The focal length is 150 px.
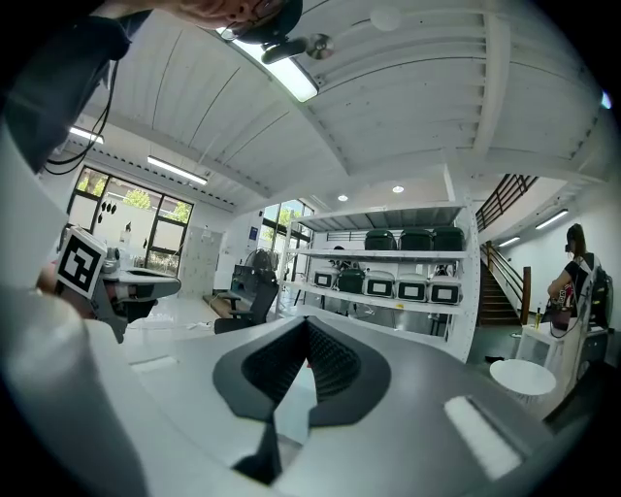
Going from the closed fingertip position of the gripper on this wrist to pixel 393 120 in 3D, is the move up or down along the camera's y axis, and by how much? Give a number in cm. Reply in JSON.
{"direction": "up", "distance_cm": 143.3}

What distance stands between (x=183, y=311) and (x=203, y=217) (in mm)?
2521

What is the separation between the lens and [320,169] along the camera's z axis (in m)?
2.27

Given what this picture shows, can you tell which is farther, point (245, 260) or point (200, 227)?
point (245, 260)

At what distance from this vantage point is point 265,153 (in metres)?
2.01

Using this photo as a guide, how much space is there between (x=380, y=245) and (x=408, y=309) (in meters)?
0.62

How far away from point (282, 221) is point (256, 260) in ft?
6.54

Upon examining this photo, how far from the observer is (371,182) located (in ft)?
6.63

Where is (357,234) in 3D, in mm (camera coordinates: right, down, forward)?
(665, -155, 1997)

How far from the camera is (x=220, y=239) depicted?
12.398 ft

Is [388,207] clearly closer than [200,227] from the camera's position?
Yes

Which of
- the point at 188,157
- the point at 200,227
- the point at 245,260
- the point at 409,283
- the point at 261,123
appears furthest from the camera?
the point at 245,260

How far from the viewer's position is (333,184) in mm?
2335

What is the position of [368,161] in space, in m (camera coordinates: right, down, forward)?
(0.865, -1.254, 1.927)

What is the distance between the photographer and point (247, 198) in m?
3.72

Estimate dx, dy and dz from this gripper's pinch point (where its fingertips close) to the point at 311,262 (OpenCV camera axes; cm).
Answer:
(3.2, 22.1, 220.3)

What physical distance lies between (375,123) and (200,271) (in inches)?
182.52

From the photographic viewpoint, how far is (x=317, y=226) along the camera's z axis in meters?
2.12

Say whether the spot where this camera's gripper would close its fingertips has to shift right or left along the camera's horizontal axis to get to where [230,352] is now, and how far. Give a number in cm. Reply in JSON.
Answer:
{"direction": "left", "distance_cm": 3.2}

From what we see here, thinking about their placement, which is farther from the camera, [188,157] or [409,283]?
[188,157]

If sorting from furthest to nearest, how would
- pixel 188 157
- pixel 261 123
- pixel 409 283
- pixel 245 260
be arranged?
pixel 245 260, pixel 188 157, pixel 261 123, pixel 409 283

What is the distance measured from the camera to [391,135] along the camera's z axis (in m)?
1.39

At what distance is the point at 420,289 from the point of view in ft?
3.53

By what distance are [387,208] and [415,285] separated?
74.5cm

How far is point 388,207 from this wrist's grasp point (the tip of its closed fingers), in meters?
1.39

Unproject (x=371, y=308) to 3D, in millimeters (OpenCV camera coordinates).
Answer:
(1644, 1701, 3609)

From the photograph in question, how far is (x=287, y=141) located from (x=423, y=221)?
1.99 meters
